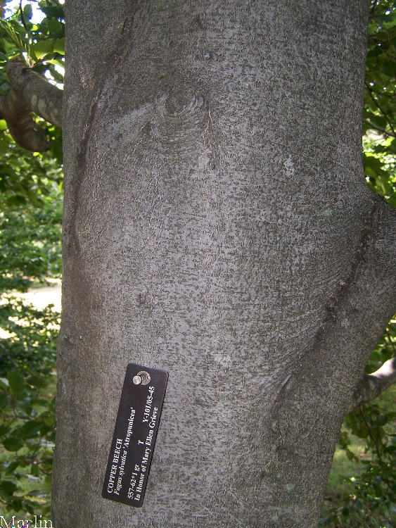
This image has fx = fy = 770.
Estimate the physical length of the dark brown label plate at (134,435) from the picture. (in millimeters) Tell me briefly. The estimated length of the dark brown label plate at (134,435) is 100 millimeters.
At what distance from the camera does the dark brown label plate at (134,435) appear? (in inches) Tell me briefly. In camera coordinates, the dark brown label plate at (134,435) has a depth of 22.3 inches.
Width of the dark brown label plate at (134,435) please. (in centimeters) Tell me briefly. The dark brown label plate at (134,435) is approximately 3.0 centimeters in width.
